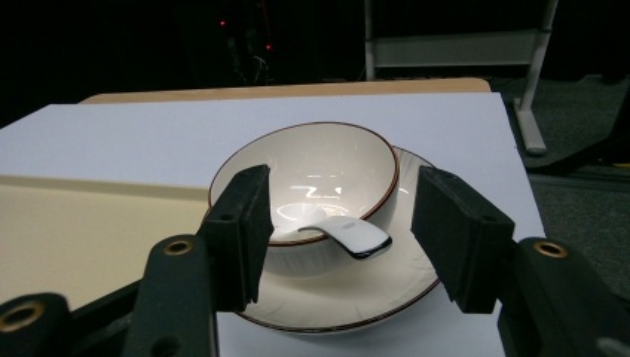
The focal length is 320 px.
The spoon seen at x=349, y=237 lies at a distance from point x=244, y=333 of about 0.113 meters.
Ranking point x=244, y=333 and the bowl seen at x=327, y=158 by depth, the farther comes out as the bowl seen at x=327, y=158.
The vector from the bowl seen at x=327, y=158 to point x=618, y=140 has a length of 1.238 meters.
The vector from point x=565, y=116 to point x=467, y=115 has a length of 1.498 meters.
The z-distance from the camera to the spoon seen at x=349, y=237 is 0.129 meters.
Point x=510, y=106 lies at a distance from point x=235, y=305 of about 1.857 meters.
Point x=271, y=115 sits 0.437 meters from the camera.
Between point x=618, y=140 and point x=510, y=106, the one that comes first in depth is point x=618, y=140.
